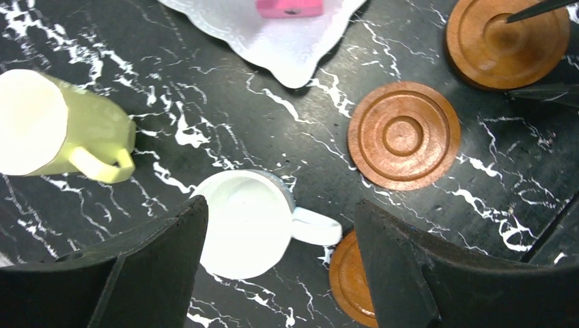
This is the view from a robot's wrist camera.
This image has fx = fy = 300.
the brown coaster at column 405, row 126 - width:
11 cm
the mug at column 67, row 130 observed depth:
23 cm
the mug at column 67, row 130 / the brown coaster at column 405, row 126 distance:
30 cm
